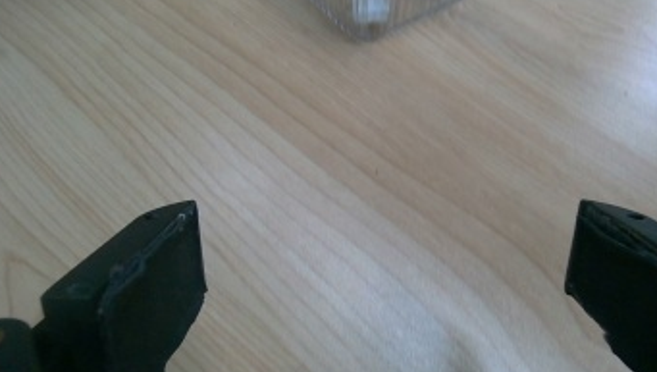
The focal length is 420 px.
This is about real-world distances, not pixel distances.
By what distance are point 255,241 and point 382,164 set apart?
62mm

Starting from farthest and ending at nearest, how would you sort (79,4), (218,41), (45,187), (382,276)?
1. (79,4)
2. (218,41)
3. (45,187)
4. (382,276)

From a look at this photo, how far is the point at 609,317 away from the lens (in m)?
0.078

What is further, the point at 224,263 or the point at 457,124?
the point at 457,124

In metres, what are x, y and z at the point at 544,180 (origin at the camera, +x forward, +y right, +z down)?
(0.172, 0.091, -0.002)

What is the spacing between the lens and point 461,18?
0.229 m

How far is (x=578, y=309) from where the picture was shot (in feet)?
0.469

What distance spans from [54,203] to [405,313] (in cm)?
14.8

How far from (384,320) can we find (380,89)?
111 mm

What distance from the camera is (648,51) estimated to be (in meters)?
0.210

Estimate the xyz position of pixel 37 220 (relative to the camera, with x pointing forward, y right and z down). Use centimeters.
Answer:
(17.2, -11.6, 1.4)

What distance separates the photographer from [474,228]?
6.35 inches

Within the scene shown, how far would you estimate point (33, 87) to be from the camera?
0.214m

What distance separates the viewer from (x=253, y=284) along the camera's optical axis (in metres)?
0.154

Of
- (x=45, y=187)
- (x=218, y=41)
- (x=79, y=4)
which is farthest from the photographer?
(x=79, y=4)

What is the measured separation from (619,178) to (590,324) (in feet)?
0.222

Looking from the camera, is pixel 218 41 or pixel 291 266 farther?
pixel 218 41

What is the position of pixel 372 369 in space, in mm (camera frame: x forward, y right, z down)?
(137, 15, 61)

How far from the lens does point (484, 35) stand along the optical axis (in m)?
0.221

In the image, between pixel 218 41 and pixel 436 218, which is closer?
pixel 436 218

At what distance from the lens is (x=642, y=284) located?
7.0cm

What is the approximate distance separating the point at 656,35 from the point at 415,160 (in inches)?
6.27

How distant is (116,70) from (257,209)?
114mm
